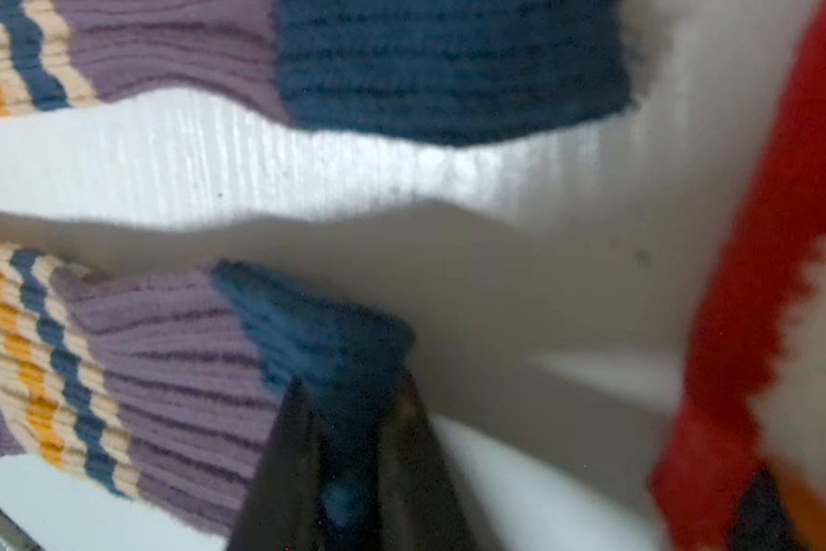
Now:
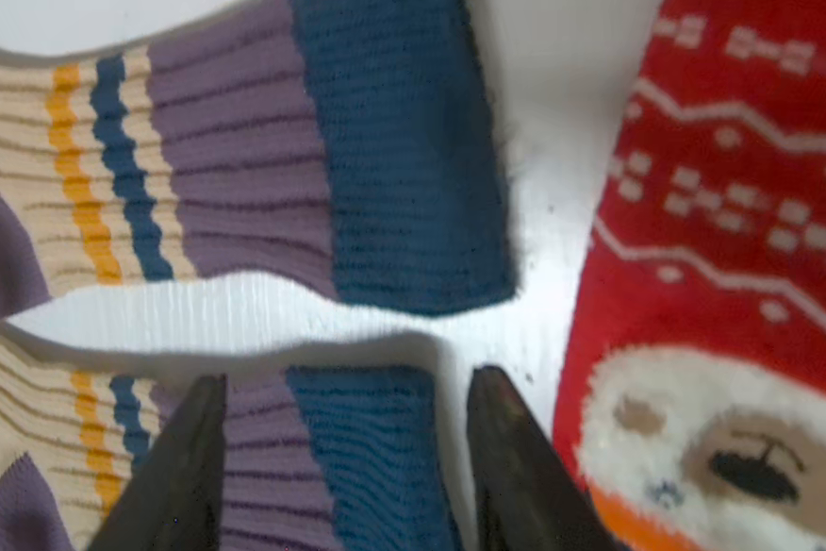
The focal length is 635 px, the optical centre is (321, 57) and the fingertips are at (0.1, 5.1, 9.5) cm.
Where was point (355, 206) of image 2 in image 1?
out of view
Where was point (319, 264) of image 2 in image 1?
[254, 59]
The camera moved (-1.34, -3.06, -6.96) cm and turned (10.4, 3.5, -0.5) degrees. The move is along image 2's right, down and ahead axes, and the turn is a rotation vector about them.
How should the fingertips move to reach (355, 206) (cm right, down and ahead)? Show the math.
In image 1: out of view, so can't triangulate
Depth ≈ 14.7 cm
Right of the camera ≈ 0.8 cm
Down from the camera ≈ 3.2 cm
From the fingertips = (right, down, depth) - fingertips = (0.8, 3.2, 14.7) - (0.1, 5.1, 9.5) = (0.7, -1.9, 5.2) cm
Is that point where the fingertips would close? no
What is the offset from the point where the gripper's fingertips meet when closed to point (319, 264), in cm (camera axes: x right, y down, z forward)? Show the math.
In image 1: (254, 59)
Lens distortion: small
Corrected for the turn = (254, 59) rotated by (-10.4, -3.5, 0.5) degrees = (212, 175)
Disparity in x = 212 - 319 = -107 px
Pixels from centre = 212 - 321 = -109 px
Depth = (focal length × move right - pixels from centre × move ahead) / disparity = (635 × (-1.34) - (-109) × (-6.96)) / (-107) = (-850.9 - 758.64) / (-107) = -1609.54 / (-107) = 15.0 cm
Right of the camera ≈ -0.1 cm
Down from the camera ≈ 4.6 cm
From the fingertips = (right, down, depth) - fingertips = (-0.1, 4.6, 15.0) - (0.1, 5.1, 9.5) = (-0.2, -0.5, 5.5) cm
Is that point where the fingertips would close? no
